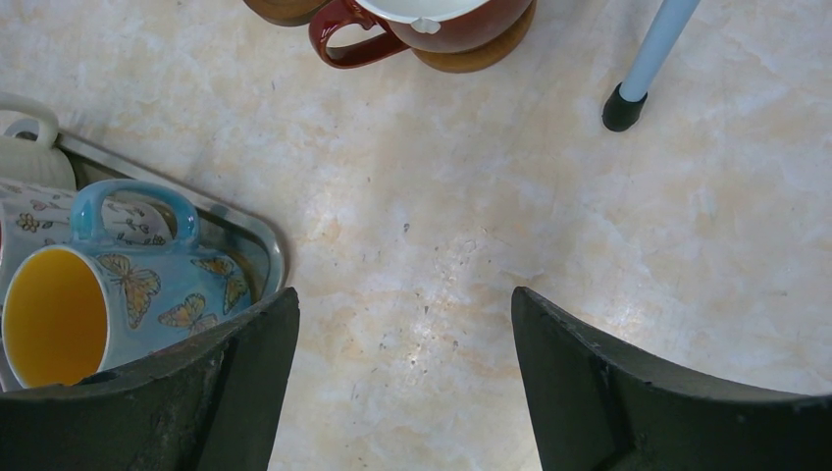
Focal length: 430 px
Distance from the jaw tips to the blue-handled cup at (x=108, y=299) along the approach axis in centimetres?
3.5 centimeters

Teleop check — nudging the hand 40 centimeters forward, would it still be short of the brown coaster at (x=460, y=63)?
No

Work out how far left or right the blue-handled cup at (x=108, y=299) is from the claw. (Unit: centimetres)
15.5 centimeters left

